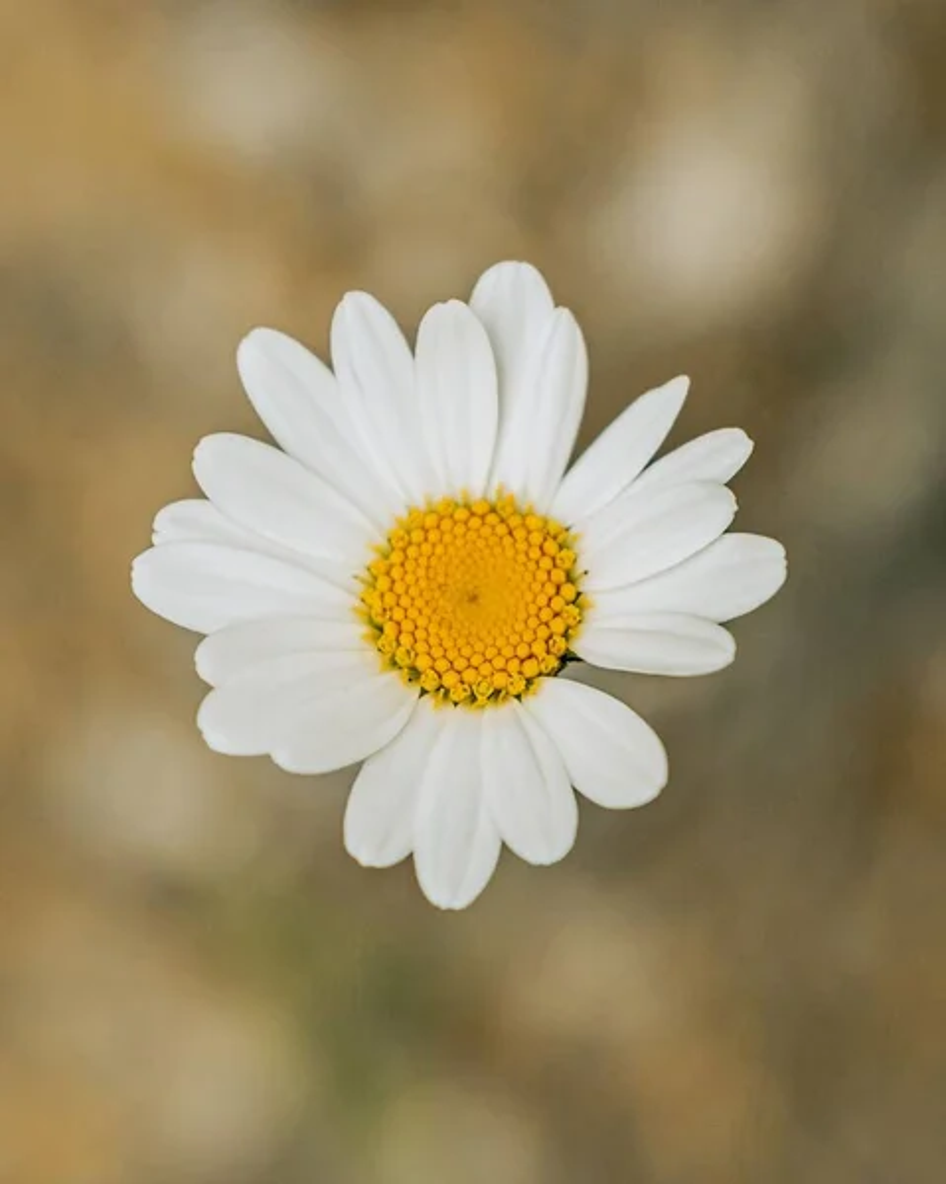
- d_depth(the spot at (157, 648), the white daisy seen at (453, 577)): 4 cm.
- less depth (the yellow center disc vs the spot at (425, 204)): The yellow center disc.
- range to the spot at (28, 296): 17 cm.
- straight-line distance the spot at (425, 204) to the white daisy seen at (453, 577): 5 cm.
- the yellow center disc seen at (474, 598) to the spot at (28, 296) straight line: 6 cm.
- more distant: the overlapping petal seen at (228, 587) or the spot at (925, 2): The spot at (925, 2).
